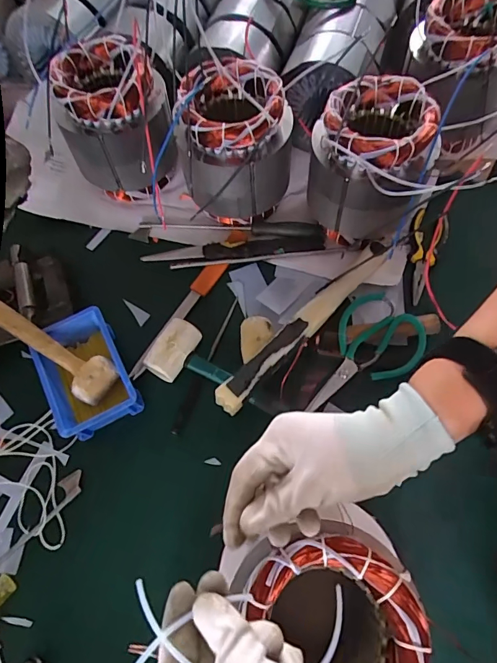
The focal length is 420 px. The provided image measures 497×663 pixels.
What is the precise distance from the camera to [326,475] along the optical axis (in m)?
0.278

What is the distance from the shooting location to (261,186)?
578 millimetres

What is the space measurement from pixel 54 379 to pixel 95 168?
0.310 meters

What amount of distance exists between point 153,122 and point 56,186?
0.667 feet

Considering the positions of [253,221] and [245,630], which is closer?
[245,630]

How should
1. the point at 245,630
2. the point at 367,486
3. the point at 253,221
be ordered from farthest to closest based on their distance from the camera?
the point at 253,221, the point at 367,486, the point at 245,630

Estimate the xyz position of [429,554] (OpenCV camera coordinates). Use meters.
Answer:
(0.209, 0.258, 0.490)

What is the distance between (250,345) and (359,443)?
269mm

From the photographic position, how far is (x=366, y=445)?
274 millimetres

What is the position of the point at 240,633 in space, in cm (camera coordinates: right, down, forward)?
(-0.5, 16.9, 23.6)

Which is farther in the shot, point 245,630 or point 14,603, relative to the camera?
point 14,603

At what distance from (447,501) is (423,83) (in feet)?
1.619

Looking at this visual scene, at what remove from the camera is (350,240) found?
600 mm

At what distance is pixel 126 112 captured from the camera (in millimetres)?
558

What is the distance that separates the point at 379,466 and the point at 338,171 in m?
0.381

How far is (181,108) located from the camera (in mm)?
505

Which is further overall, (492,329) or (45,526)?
(45,526)

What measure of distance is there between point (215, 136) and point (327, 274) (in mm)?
240

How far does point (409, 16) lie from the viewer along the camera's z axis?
67.5cm

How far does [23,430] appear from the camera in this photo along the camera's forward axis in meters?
0.543

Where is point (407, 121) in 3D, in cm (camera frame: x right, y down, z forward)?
(19.7, -26.0, 52.3)

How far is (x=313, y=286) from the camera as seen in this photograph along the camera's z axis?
0.598 metres

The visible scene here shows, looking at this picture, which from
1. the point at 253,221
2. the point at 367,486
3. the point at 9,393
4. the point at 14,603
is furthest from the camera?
the point at 253,221
